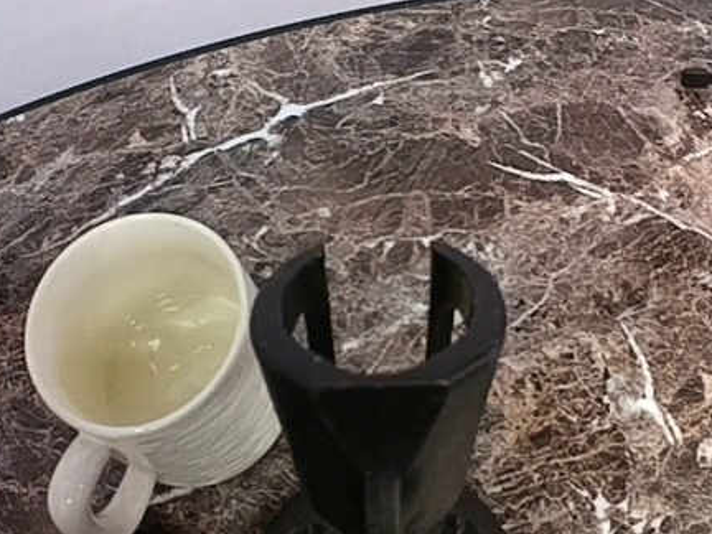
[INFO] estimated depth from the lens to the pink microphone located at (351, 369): no pink microphone visible
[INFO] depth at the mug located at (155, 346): 27 centimetres
